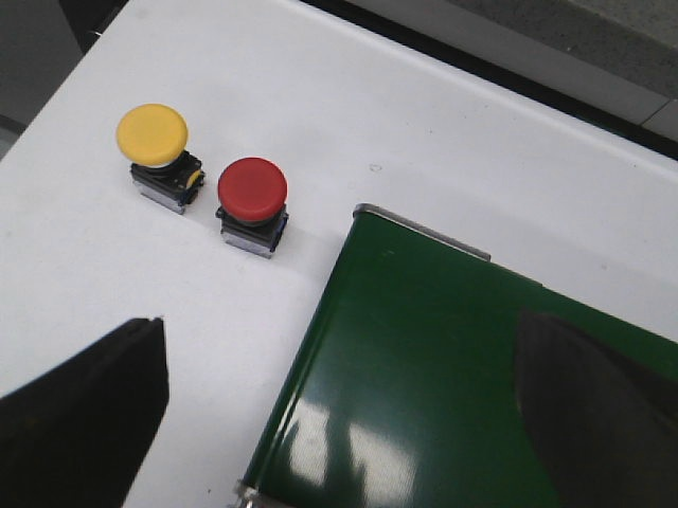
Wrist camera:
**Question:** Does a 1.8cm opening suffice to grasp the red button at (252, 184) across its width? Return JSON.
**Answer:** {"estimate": false}

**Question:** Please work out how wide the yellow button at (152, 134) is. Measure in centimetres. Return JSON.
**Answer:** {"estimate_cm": 3.7}

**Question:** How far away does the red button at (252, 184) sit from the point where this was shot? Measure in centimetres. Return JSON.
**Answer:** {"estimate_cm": 28.7}

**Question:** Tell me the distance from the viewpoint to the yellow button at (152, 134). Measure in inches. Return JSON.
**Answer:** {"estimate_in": 11.4}

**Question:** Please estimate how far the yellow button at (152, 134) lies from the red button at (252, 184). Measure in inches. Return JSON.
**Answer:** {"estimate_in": 2.5}

